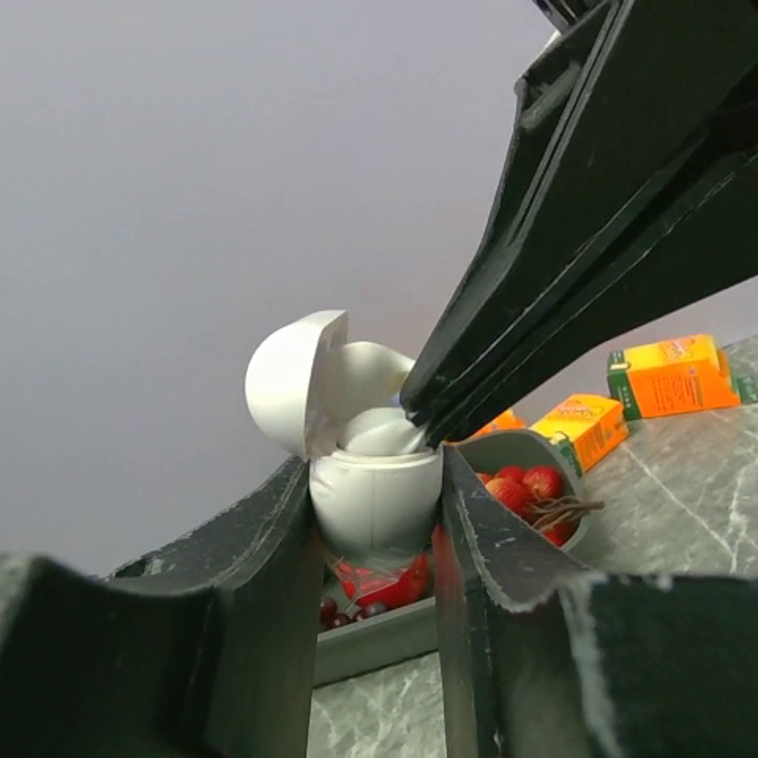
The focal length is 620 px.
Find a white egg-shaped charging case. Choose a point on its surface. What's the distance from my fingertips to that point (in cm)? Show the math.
Where the fingertips would meet: pixel (385, 456), depth ≈ 14.9 cm
White egg-shaped charging case: pixel (319, 390), depth ≈ 10.6 cm
Forward = object depth − fingertip depth = 10.6 − 14.9 = -4.3 cm
Right of the fingertips ≈ -1.0 cm
Down from the fingertips ≈ -1.6 cm
Distance = √(forward² + right² + down²) = √((-4.3)² + (-1.0)² + (-1.6)²) = 4.7 cm
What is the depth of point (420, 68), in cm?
67.7
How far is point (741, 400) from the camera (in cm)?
71.4
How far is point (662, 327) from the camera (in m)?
0.850
